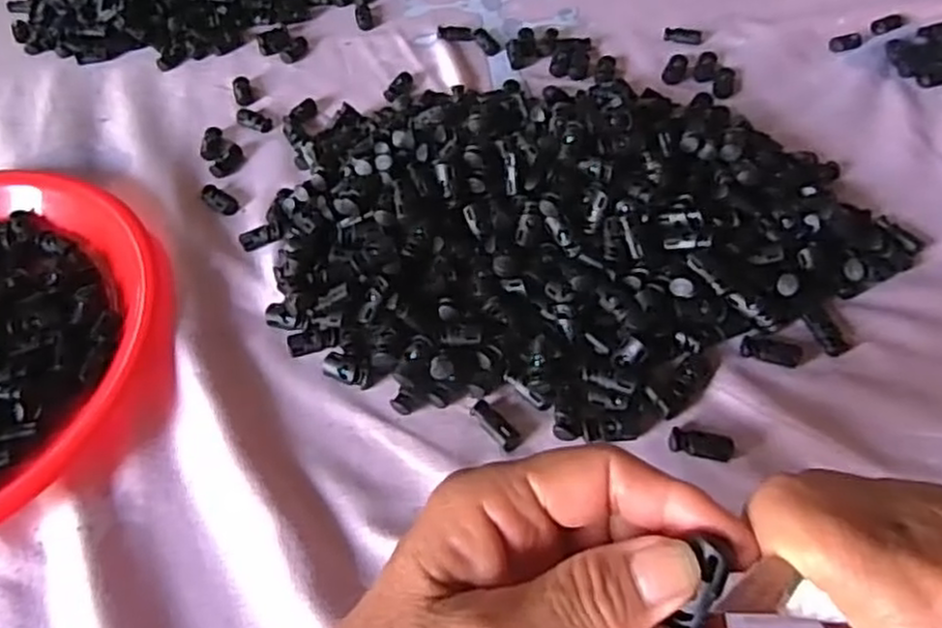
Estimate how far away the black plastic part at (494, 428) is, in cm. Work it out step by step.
Opposite edges: (476, 400), (517, 448)
Real span ≈ 3.2 cm
Apparent span = √((517 − 476)² + (448 − 400)²) = 63 px
Focal length ≈ 730 px
Depth = focal length × real span ÷ apparent span = 730 × 3.2 ÷ 63 = 37.1 cm
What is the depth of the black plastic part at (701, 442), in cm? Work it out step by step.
Opposite edges: (669, 436), (735, 452)
Real span ≈ 3.3 cm
Apparent span = √((735 − 669)² + (452 − 436)²) = 68 px
Depth = focal length × real span ÷ apparent span = 730 × 3.3 ÷ 68 = 35.4 cm
